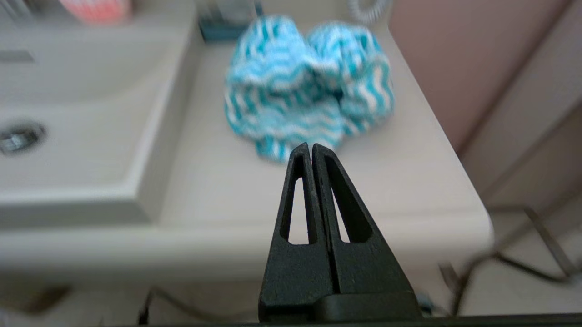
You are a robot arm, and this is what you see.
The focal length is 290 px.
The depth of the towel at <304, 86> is 15 inches.
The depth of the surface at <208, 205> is 14 inches.
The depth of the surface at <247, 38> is 15 inches.
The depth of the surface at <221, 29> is 20 inches.
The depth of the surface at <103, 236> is 13 inches.
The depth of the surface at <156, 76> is 20 inches.
